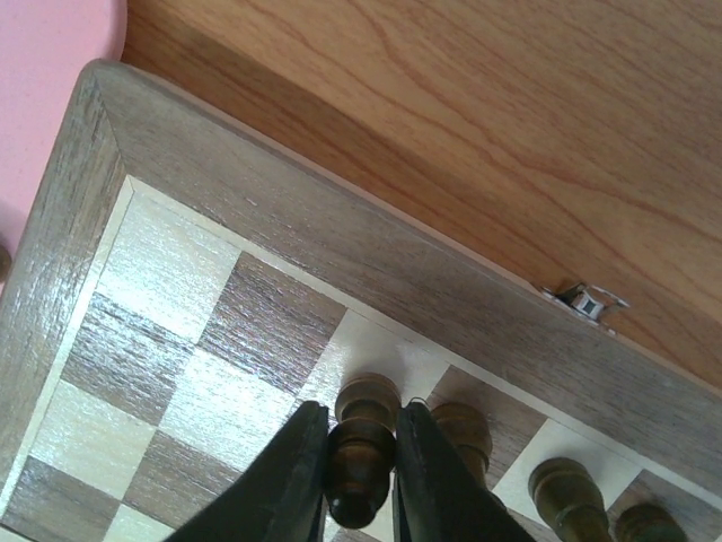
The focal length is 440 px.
measured distance the spot at <263, 64> to the table at <474, 103> (millimeters):
60
the table at <474, 103> observed depth (millimeters):
123
the spot at <561, 108> → the spot at <166, 69> length (millimeters):
112
